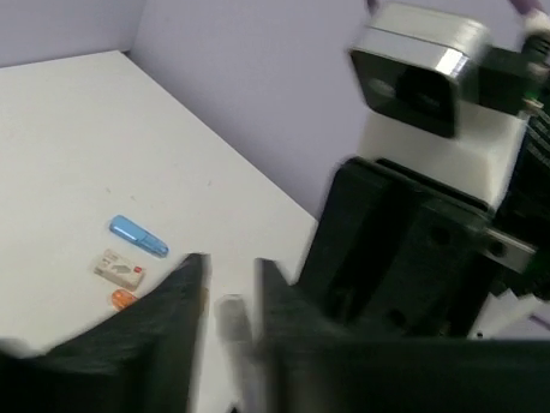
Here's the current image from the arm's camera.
The camera's distance to the surface at (105,108) is greater than its distance to the surface at (425,97) by 24.7 inches.
From where the picture was taken, the surface at (303,307) is about 4.0 inches away.
Going straight from the surface at (193,313) to the surface at (105,108) covers 30.0 inches.
In this photo, of the surface at (23,15) and the surface at (78,241), the one closer to the camera is the surface at (78,241).
The distance between the lens and the surface at (45,156) is 25.7 inches.
Taking depth into account, the surface at (45,156) and the surface at (78,241) are 6.2 inches apart.
Measured from the camera, the surface at (193,313) is 4.3 inches away.
